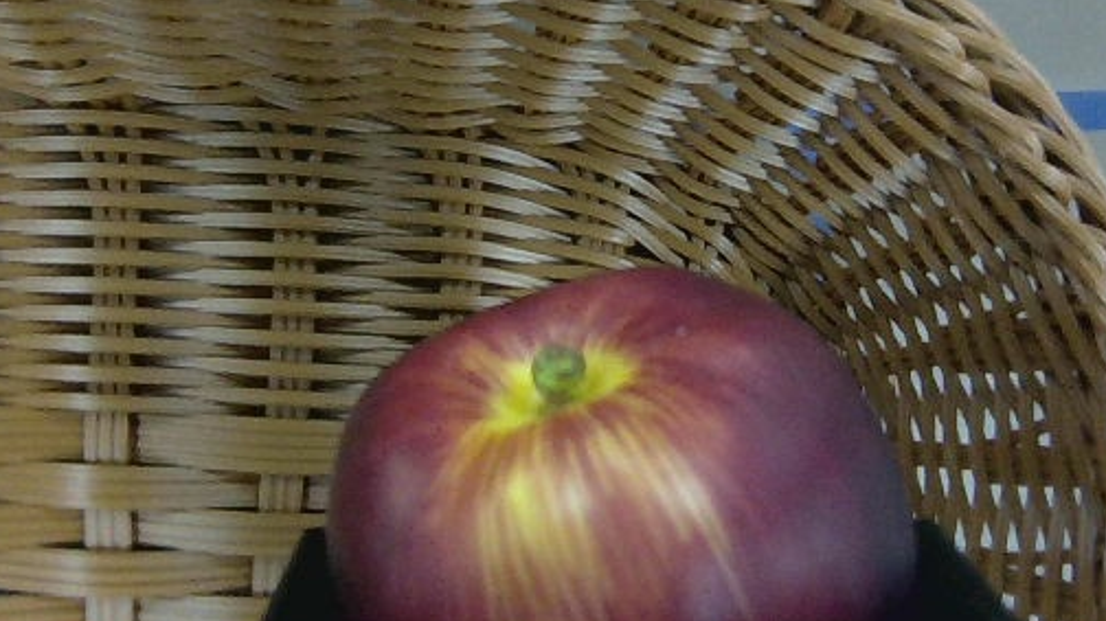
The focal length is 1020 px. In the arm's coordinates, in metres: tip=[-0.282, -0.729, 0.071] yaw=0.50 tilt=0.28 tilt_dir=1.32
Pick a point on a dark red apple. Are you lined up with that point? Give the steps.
Dark red apple: pixel (624, 534)
Going straight down, the gripper lands at: (615, 563)
Error right in the picture ≈ -0.009 m
Error up in the picture ≈ 0.014 m
Picture right, in the arm's axes = (cos(yaw), sin(yaw)) = (cos(0.50), sin(0.50)) = (0.878, 0.479)
Picture up, in the arm's axes = (-sin(yaw), cos(yaw)) = (-0.479, 0.878)
Move = error right * picture right + error up * picture up = -0.009 * (0.878, 0.479) + 0.014 * (-0.479, 0.878) = (-0.015, 0.008) m
Target = tip + move = (-0.282, -0.729) + (-0.015, 0.008) = (-0.297, -0.721) m
Length of the move = sqrt((-0.015)^2 + 0.008^2) = 0.017 m
Lined up (within 0.02 m)? 0.017 < 0.02, so yes
